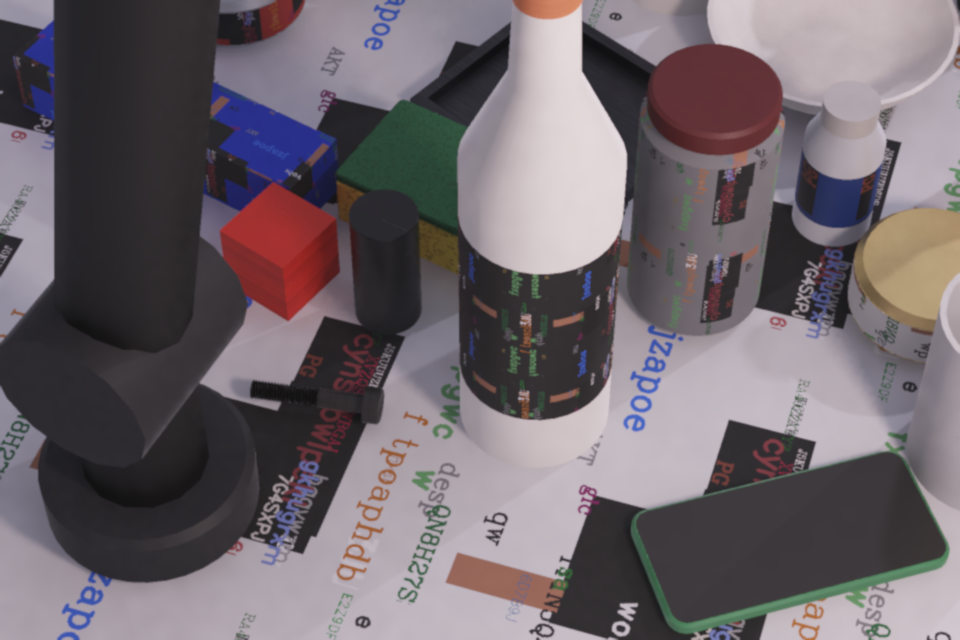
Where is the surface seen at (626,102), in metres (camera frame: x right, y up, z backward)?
(0.084, 0.125, -1.283)

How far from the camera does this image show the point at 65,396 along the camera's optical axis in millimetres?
986

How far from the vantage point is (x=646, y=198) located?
1.115m

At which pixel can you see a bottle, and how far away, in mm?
[840, 166], 1170 mm

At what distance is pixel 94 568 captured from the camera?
1077mm

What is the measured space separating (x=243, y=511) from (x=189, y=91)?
300mm

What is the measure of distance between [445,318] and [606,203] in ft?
0.706

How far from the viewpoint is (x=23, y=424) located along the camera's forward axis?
114.2 cm

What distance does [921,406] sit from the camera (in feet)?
3.588

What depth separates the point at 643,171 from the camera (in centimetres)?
110.6

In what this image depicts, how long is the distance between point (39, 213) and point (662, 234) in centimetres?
35.3

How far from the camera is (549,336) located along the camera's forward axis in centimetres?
104.4

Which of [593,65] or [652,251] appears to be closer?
[652,251]

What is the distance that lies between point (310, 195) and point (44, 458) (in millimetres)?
222

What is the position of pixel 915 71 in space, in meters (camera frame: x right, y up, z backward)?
(0.250, 0.142, -1.284)

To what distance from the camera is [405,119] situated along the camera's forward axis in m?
1.226

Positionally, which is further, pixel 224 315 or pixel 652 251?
pixel 652 251

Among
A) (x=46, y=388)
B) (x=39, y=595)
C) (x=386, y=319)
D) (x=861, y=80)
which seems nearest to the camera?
(x=46, y=388)

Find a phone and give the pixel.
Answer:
(788, 541)
